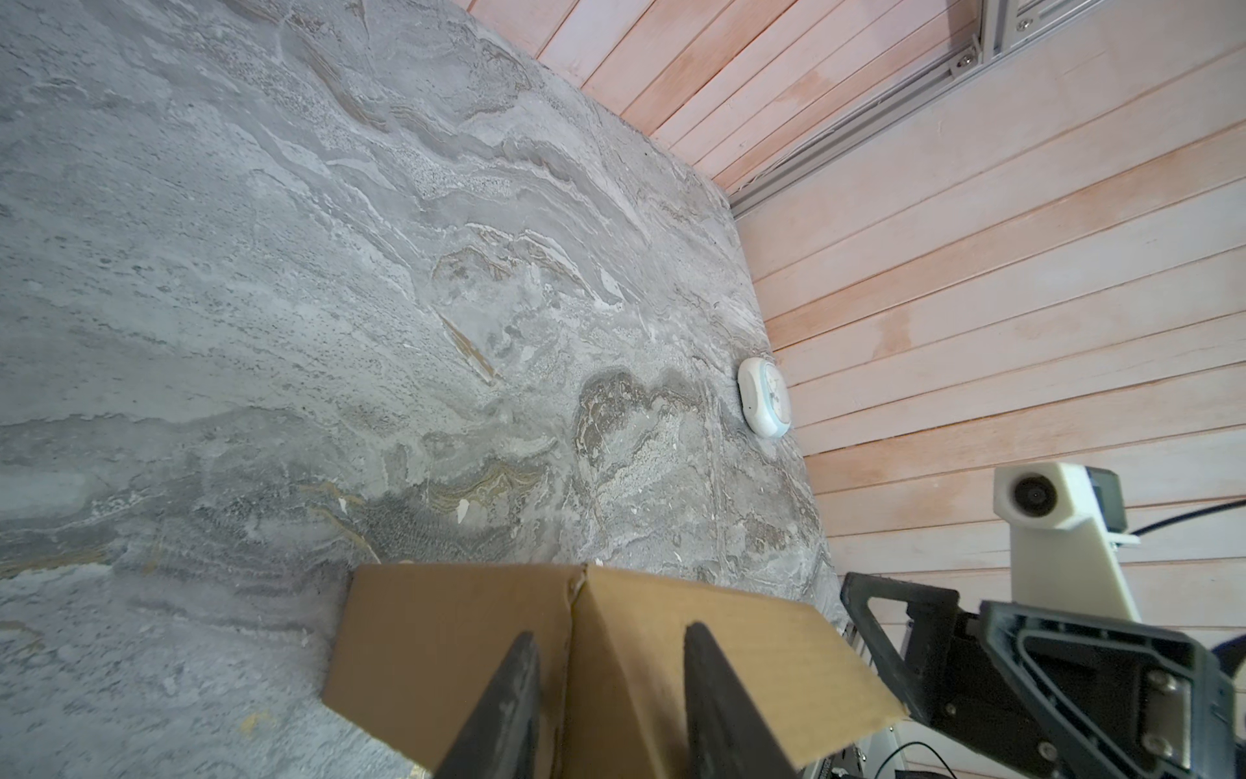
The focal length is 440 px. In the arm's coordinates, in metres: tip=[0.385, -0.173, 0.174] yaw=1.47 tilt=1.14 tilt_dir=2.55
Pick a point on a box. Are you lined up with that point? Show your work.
Box: pixel (430, 628)
Going straight down, the gripper lands at: (592, 654)
Offset right in the image ≈ -0.002 m
Offset up in the image ≈ 0.006 m
Image right, in the arm's axes = (cos(yaw), sin(yaw)) = (cos(1.47), sin(1.47)) = (0.101, 0.995)
Image up, in the arm's axes = (-sin(yaw), cos(yaw)) = (-0.995, 0.101)
Move = offset right × image right + offset up × image up = -0.002 × (0.101, 0.995) + 0.006 × (-0.995, 0.101) = (-0.006, -0.001) m
New position = tip + move = (0.385, -0.173) + (-0.006, -0.001) = (0.379, -0.174) m
Distance to move = √((-0.006)² + (-0.001)²) = 0.006 m
Lined up (within 0.02 m)? 0.006 < 0.02, so yes
